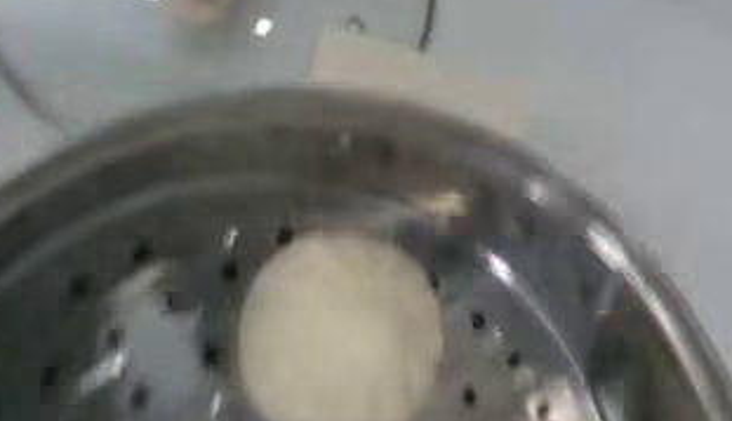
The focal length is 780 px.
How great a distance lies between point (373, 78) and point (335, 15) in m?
0.244

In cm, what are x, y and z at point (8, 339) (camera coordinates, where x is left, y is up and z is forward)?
(12.5, -4.5, 26.2)

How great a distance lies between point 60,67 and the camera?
44.3 centimetres

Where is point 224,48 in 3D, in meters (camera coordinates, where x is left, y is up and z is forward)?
(0.085, 0.096, 0.474)

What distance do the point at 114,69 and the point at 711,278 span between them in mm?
406

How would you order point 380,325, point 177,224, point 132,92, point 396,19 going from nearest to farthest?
point 380,325, point 177,224, point 132,92, point 396,19

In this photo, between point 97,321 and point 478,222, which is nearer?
point 97,321

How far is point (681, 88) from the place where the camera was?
0.565 meters

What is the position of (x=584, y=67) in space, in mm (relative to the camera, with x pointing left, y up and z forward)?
(-147, 95, 546)

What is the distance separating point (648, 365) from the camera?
11.09 inches

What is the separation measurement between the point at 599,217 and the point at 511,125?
0.149 ft

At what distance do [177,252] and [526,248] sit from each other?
132 mm

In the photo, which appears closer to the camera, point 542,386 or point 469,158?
point 469,158

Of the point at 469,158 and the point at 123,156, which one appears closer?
the point at 123,156

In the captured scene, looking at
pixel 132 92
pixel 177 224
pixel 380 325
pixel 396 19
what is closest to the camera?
pixel 380 325

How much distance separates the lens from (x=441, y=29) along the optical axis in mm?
520

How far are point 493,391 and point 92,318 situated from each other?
0.516ft

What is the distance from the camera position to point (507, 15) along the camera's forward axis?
539 millimetres

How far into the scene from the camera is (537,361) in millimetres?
315

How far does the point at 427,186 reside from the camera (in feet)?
0.938

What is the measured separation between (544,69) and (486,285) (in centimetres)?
26.0

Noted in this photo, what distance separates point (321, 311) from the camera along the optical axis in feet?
0.832

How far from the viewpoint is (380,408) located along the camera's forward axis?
252mm
